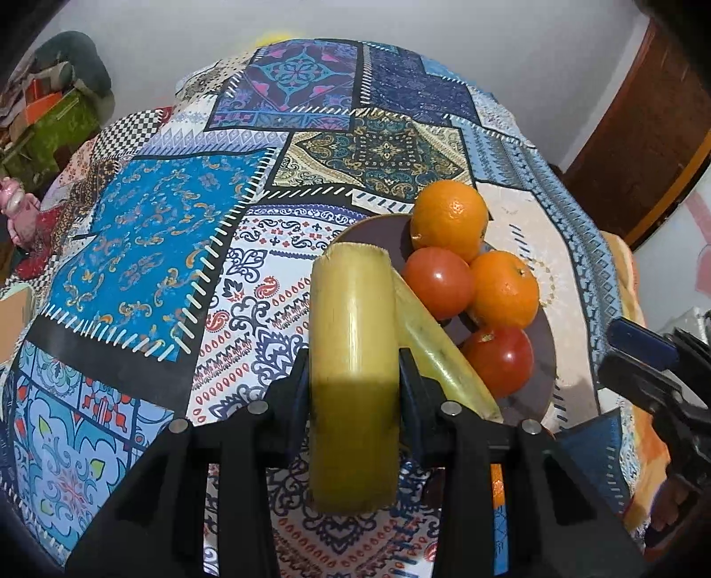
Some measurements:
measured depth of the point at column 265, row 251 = 182 mm
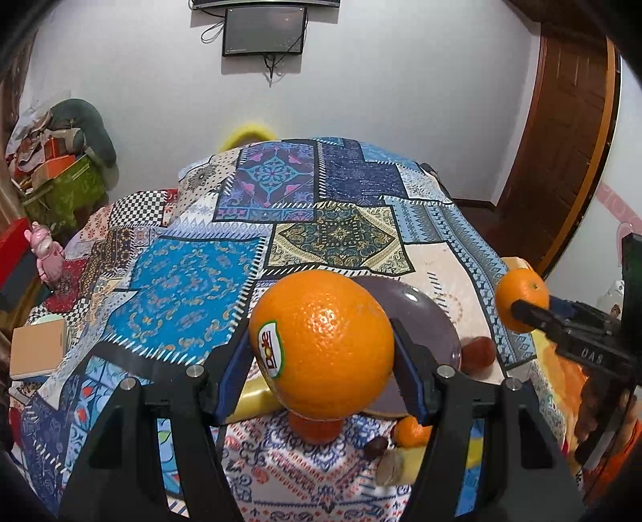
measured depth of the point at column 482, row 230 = 1732 mm
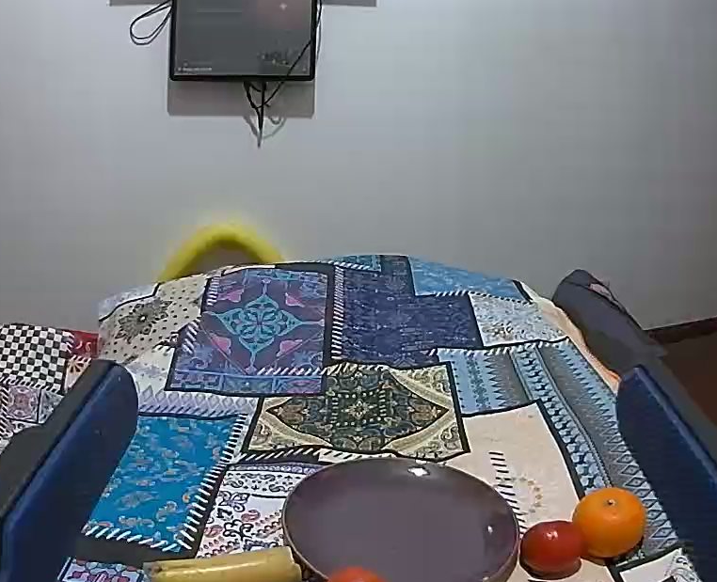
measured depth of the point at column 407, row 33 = 1532 mm
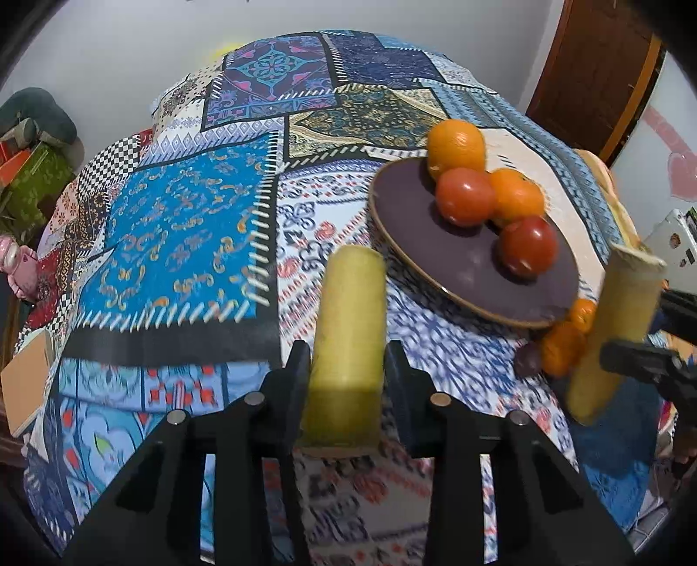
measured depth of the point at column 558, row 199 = 236 mm
